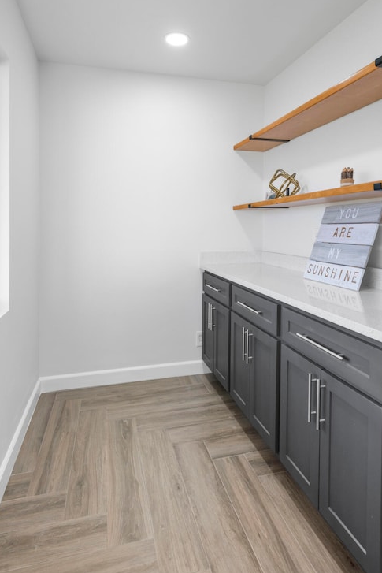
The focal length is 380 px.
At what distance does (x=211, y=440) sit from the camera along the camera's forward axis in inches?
91.4

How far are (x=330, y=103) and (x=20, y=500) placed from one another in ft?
8.10

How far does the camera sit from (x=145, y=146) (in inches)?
117

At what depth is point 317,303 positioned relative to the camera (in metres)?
1.64

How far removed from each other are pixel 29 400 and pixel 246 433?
4.64 ft

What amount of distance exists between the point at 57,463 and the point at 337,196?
2.05m

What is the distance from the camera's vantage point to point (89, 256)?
2966 millimetres

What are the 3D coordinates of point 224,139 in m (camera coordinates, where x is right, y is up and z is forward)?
(0.28, 1.23, 3.12)

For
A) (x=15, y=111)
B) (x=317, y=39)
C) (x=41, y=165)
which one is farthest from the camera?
(x=41, y=165)

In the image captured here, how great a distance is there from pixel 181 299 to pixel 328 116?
176 centimetres

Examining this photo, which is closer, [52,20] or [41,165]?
[52,20]

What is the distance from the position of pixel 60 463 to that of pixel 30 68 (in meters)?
2.38

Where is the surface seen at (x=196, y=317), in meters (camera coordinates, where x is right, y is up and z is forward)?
(0.05, -0.25, 3.26)

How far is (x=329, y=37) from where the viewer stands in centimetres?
225

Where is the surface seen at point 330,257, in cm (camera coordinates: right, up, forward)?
(82, 18, 223)

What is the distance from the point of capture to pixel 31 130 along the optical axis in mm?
2444

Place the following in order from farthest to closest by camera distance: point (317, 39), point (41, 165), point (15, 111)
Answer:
point (41, 165) → point (317, 39) → point (15, 111)

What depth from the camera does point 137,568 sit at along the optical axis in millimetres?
1507

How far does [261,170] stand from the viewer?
10.7 feet

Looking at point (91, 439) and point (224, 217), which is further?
point (224, 217)

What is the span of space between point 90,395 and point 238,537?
5.32ft

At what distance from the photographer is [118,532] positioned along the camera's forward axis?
1.67m
